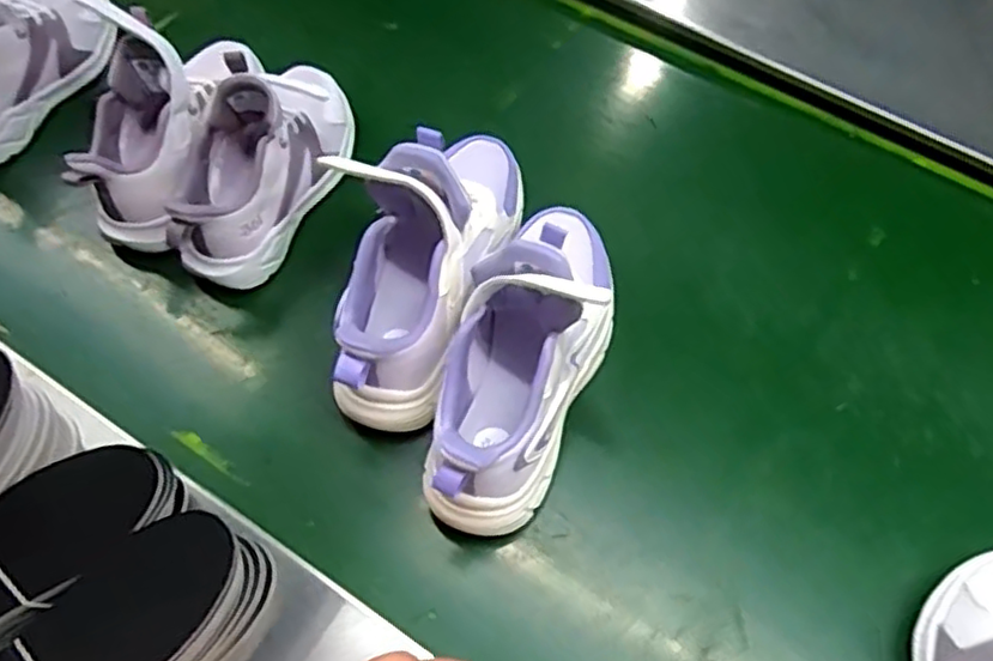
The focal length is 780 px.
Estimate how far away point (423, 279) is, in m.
0.495
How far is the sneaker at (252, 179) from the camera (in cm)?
59.9
